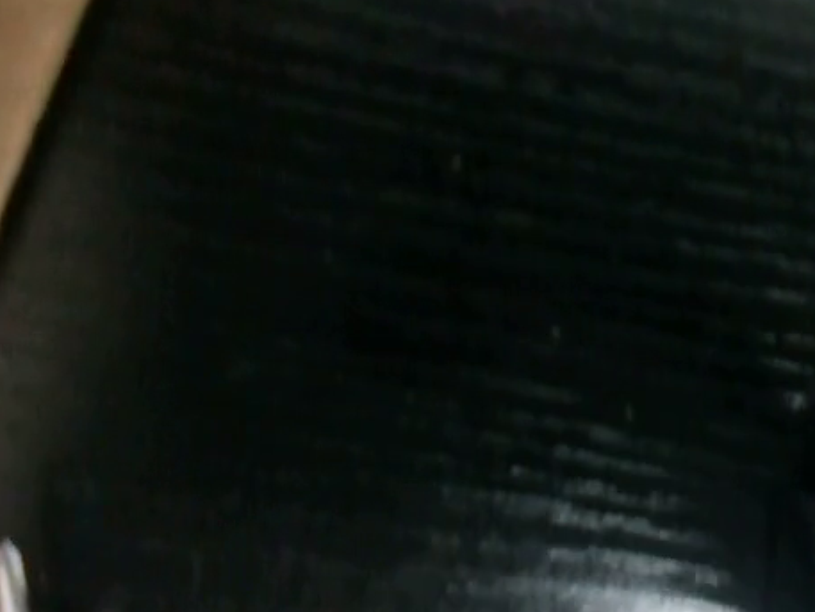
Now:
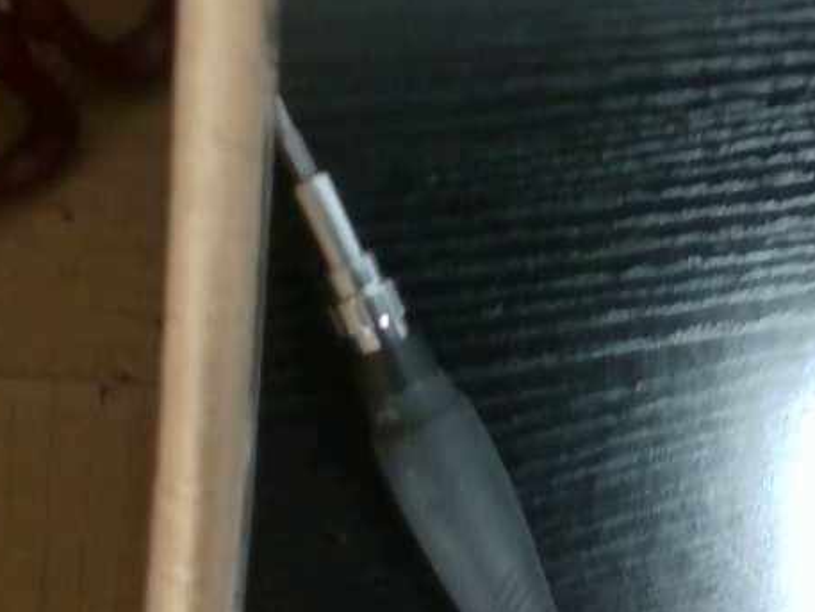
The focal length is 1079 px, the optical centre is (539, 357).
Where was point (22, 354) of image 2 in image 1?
out of view
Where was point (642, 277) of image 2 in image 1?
out of view
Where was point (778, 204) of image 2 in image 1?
out of view
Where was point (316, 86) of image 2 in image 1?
[126, 515]
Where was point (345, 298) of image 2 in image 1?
out of view
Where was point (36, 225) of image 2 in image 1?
out of view
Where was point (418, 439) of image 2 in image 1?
out of view
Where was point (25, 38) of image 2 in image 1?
out of view
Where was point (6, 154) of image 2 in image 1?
out of view
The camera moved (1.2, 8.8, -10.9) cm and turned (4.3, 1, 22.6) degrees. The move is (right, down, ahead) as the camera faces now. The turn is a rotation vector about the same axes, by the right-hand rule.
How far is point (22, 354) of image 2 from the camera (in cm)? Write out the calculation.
Same point in image 1: out of view, so can't triangulate
Depth by eye: about 19.6 cm
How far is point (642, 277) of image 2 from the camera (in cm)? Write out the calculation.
Same point in image 1: out of view, so can't triangulate
Depth by eye: about 23.0 cm
